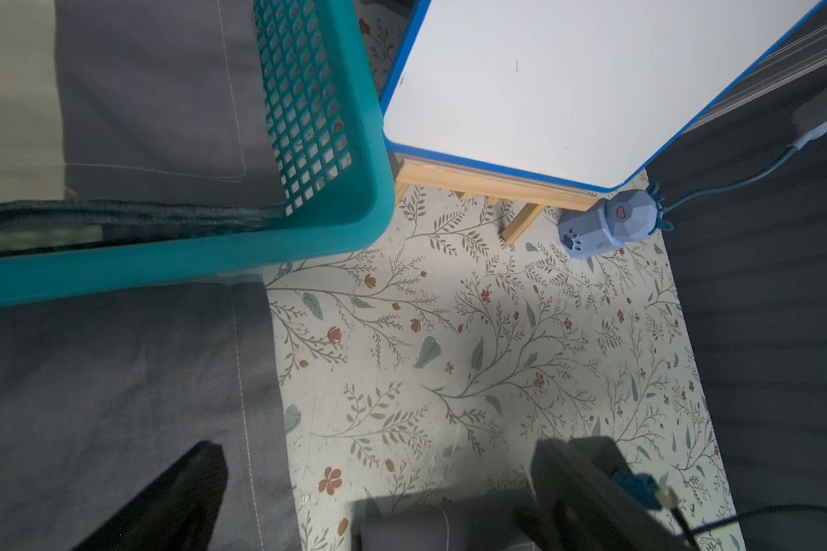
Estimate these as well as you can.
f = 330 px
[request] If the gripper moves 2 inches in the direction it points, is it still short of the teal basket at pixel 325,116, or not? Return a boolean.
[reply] true
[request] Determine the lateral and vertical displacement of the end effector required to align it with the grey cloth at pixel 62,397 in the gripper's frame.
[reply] 14.4 centimeters to the left, then 2.9 centimeters down
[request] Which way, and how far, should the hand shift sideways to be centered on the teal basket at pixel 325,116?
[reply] 2.7 centimeters to the left
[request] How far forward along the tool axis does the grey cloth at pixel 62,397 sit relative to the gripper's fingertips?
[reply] approx. 4.7 centimeters
